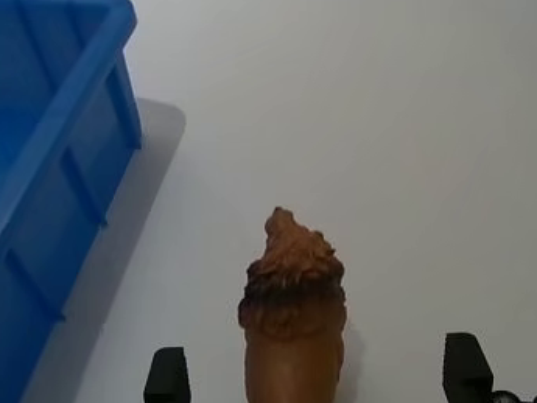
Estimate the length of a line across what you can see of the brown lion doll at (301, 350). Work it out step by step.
Real size ≈ 3.0 cm
Opposite edges: (245, 350), (343, 350)
Apparent size = 343 − 245 = 98 px
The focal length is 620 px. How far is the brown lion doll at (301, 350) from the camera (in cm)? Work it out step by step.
Depth = focal length × real size / apparent size = 620 × 3.0 / 98 = 19.0 cm
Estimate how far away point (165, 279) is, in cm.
25.6
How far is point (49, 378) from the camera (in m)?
0.23
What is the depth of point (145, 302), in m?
0.25
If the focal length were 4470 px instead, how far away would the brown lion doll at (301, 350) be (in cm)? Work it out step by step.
Depth = focal length × real size / apparent size = 4470 × 3.0 / 98 = 136.8 cm
